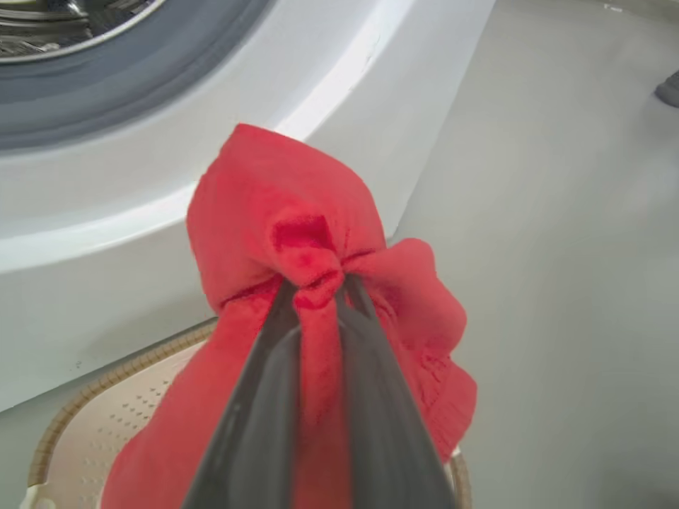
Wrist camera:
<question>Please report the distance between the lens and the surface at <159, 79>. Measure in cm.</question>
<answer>About 19.9 cm</answer>
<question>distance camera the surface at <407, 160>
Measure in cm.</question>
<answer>About 37.9 cm</answer>
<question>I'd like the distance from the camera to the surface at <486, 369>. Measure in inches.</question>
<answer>About 18.5 in</answer>
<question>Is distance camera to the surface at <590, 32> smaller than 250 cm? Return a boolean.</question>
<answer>True</answer>
